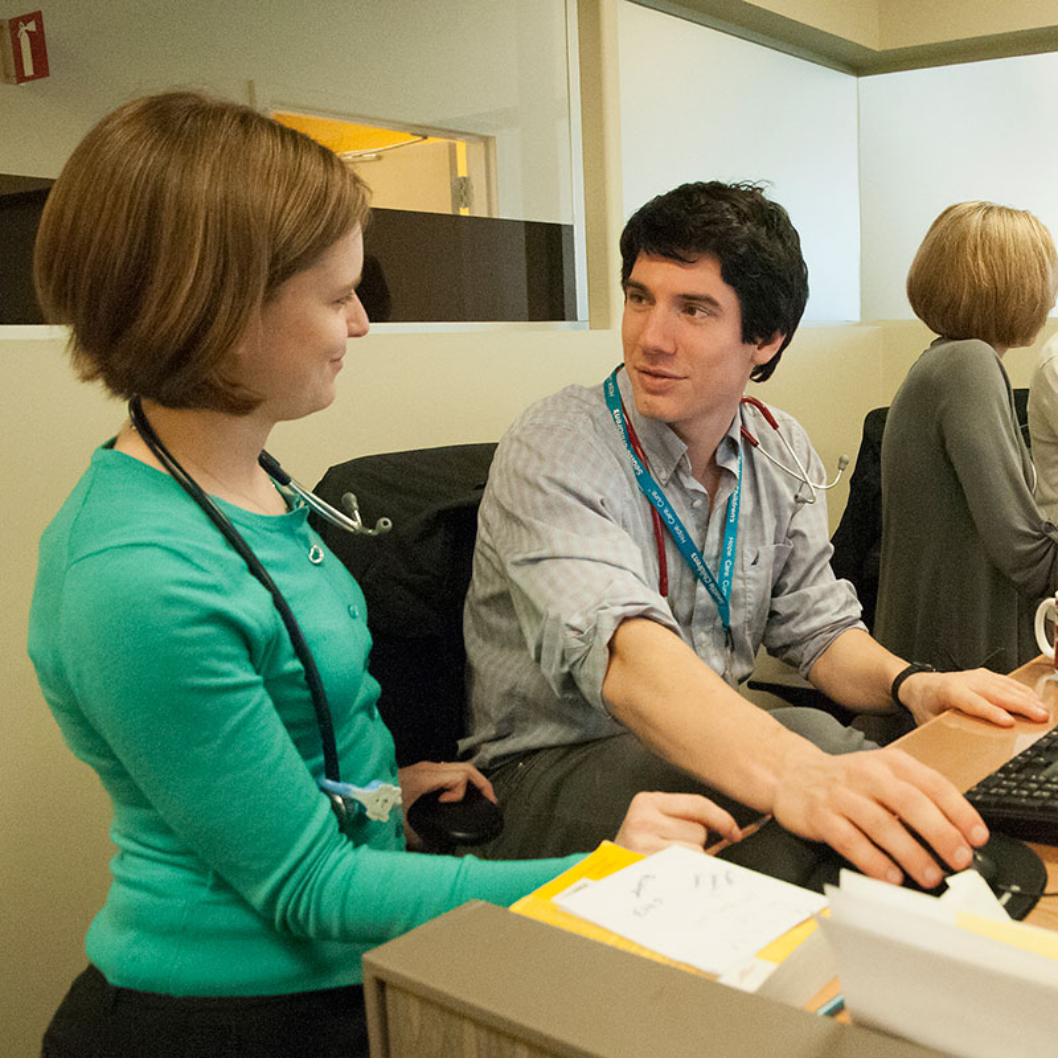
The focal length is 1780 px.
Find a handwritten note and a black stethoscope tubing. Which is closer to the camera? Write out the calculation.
Handwritten note: pixel (692, 907), depth ~ 116.5 cm
Black stethoscope tubing: pixel (258, 574), depth ~ 139.2 cm
Depths: 116.5 < 139.2
Closer: handwritten note
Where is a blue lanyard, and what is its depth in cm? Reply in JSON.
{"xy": [675, 521], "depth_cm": 187.6}
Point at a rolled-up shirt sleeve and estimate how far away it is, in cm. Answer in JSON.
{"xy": [566, 553], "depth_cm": 171.6}
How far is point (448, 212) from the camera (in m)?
2.545
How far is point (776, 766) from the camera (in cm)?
146.4
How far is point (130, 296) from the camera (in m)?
1.378
